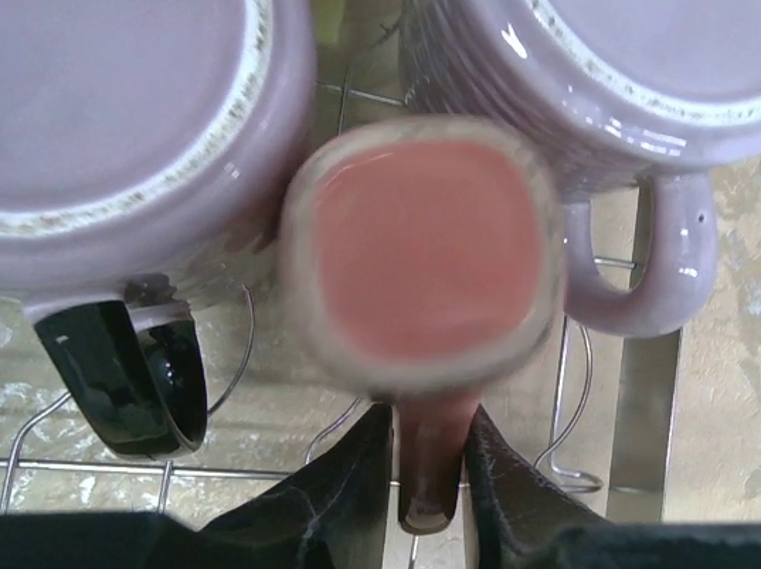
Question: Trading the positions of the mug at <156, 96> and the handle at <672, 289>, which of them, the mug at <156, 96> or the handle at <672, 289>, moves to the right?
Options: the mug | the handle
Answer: the mug

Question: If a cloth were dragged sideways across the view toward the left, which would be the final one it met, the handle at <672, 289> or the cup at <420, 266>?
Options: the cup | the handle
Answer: the cup

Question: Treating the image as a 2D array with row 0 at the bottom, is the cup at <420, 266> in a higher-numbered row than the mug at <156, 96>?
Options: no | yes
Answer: no

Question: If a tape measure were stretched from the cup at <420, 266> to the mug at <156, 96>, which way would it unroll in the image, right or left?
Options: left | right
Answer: left

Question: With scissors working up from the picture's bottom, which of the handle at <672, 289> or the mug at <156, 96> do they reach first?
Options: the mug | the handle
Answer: the handle

